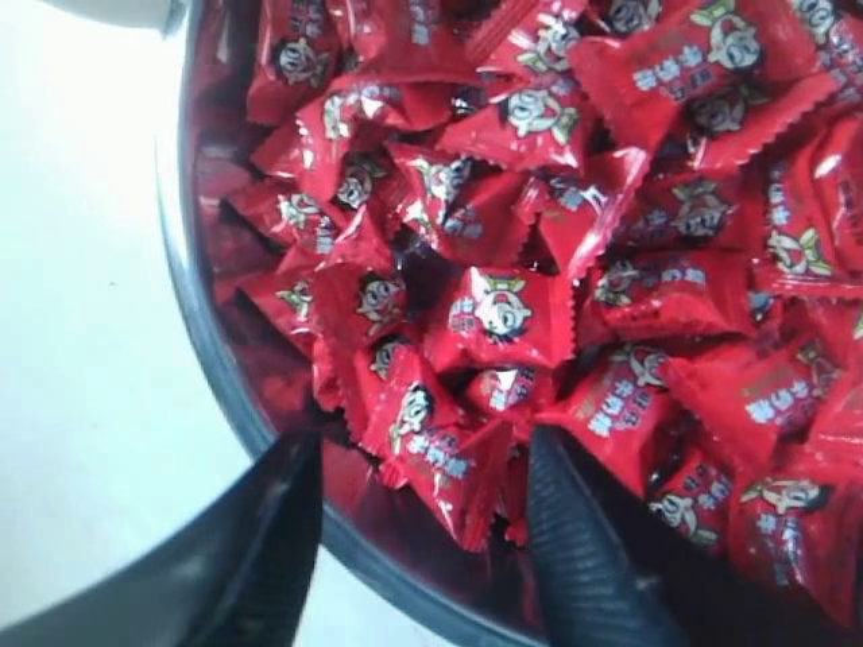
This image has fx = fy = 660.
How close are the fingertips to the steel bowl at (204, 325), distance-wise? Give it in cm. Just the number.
7.8
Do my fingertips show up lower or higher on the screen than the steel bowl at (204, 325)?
lower
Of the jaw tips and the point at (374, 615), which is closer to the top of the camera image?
the jaw tips
